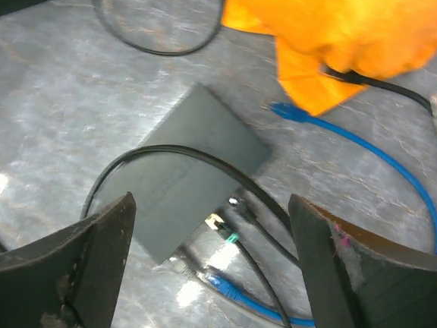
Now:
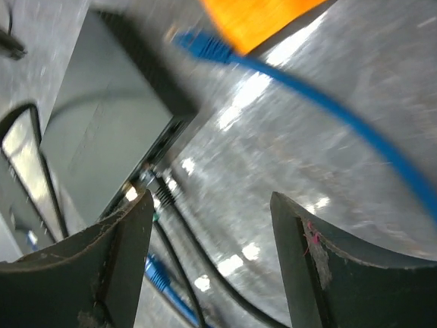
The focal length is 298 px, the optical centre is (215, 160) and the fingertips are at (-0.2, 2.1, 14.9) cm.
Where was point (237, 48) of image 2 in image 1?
[307, 113]
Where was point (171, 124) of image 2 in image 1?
[256, 158]
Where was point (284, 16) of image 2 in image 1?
[338, 98]
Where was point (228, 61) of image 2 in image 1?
[301, 120]
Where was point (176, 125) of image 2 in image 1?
[259, 159]
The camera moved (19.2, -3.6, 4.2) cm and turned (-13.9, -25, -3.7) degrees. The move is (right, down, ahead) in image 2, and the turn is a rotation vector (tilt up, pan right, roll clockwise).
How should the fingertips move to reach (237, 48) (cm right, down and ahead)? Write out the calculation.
Match in image 1: (307, 113)
Lens distortion: small
Without the rotation = (307, 113) rotated by (13.9, 25, 3.7) degrees = (511, 19)
Parallax in x = 511 - 237 = 274 px
Pixels from centre = 511 - 215 = 296 px
Depth = (focal length * move right - pixels from centre * move ahead) / parallax = (298 * 19.2 - 296 * 4.2) / 274 = (5721.6 - 1243.2) / 274 = 4478.4 / 274 = 16.3 cm
Right of the camera = (x - centre x) * depth / focal length = (237 - 215) * 16.3 / 298 = 1.2 cm
Down from the camera = (y - centre y) * depth / focal length = (48 - 160) * 16.3 / 298 = -6.1 cm
Offset = (right, down, depth) - fingertips = (1.2, -6.1, 16.3) - (-0.2, 2.1, 14.9) = (1.4, -8.2, 1.4) cm
Between the fingers? no
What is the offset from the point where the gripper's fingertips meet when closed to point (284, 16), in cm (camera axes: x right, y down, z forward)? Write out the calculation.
Match in image 1: (338, 98)
Lens distortion: small
Without the rotation = (338, 98) rotated by (13.9, 25, 3.7) degrees = (578, -9)
Parallax in x = 578 - 284 = 294 px
Pixels from centre = 578 - 215 = 363 px
Depth = (focal length * move right - pixels from centre * move ahead) / parallax = (298 * 19.2 - 363 * 4.2) / 294 = (5721.6 - 1524.6) / 294 = 4197 / 294 = 14.3 cm
Right of the camera = (x - centre x) * depth / focal length = (284 - 215) * 14.3 / 298 = 3.3 cm
Down from the camera = (y - centre y) * depth / focal length = (16 - 160) * 14.3 / 298 = -6.9 cm
Offset = (right, down, depth) - fingertips = (3.3, -6.9, 14.3) - (-0.2, 2.1, 14.9) = (3.5, -9.0, -0.6) cm
Between the fingers? no
